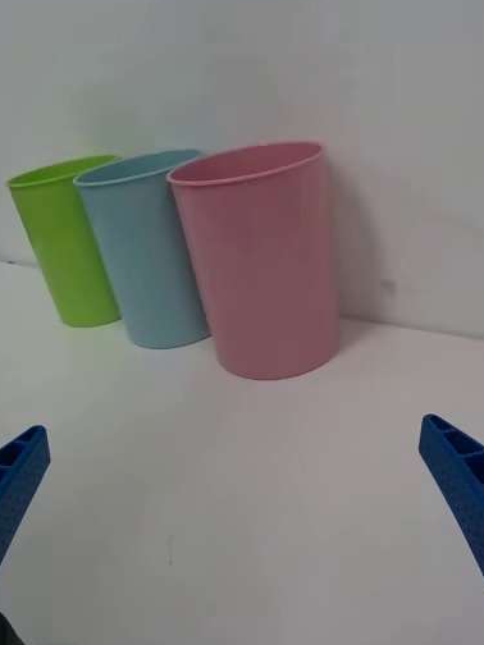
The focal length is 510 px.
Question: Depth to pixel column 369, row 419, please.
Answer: 46.9 cm

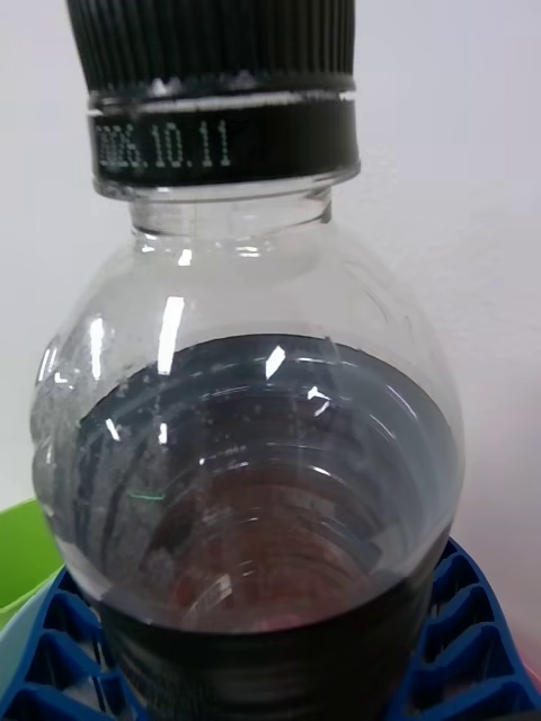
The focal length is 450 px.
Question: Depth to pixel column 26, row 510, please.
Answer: 42.5 cm

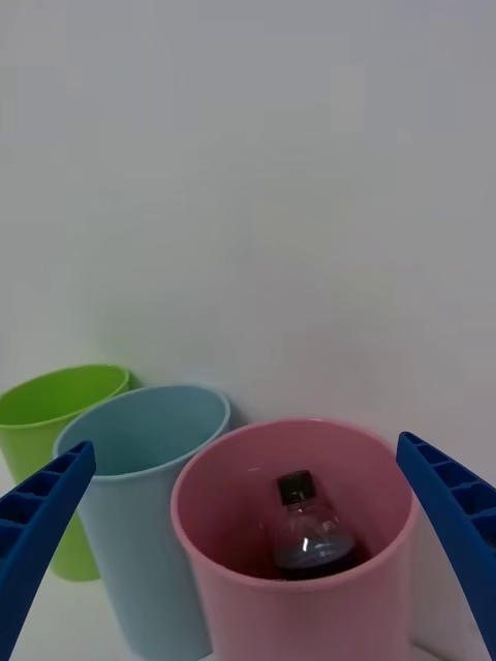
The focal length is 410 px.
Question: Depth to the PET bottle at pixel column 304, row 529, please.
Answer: 29.8 cm

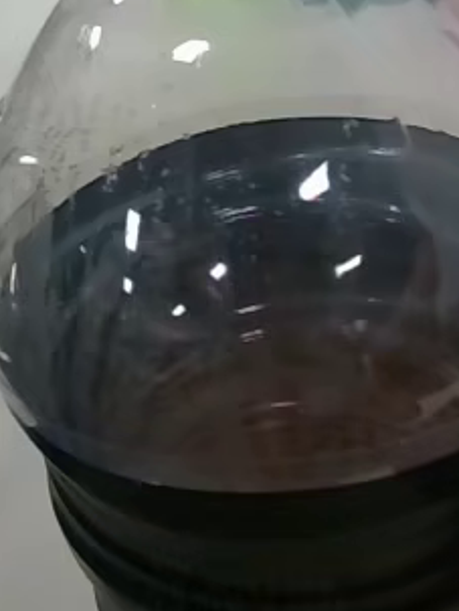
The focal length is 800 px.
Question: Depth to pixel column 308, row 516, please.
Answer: 7.0 cm

